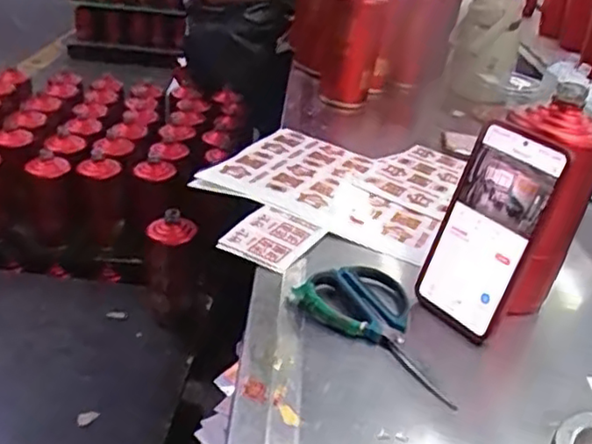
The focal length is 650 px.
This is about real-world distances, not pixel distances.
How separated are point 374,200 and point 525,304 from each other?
22.9cm

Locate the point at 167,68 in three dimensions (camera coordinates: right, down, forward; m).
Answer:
(-0.546, -0.650, 2.796)

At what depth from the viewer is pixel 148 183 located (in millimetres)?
1235

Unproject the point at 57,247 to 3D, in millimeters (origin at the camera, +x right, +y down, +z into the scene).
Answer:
(-452, 49, 1254)

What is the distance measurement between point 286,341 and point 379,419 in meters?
0.101

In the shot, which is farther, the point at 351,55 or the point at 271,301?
the point at 351,55

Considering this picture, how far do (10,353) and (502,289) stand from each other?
76.5 cm

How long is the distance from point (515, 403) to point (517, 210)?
0.146 meters

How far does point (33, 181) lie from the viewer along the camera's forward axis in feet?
4.156

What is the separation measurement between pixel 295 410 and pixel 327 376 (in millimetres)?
42

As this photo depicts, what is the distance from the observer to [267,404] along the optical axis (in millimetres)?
436

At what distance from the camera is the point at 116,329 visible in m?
1.051

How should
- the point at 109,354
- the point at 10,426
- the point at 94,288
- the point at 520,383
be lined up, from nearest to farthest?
the point at 520,383
the point at 10,426
the point at 109,354
the point at 94,288

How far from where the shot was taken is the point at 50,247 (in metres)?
1.255

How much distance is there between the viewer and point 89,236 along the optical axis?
4.105 feet

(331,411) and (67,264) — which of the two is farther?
(67,264)

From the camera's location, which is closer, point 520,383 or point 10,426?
point 520,383

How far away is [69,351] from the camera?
0.986m

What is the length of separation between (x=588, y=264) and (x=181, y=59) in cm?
225.3

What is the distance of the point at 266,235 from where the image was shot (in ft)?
2.056

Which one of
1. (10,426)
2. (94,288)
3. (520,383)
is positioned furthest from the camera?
(94,288)

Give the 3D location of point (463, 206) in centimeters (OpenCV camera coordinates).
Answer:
(13.9, -1.3, 53.9)

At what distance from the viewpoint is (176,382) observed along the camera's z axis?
0.968 metres
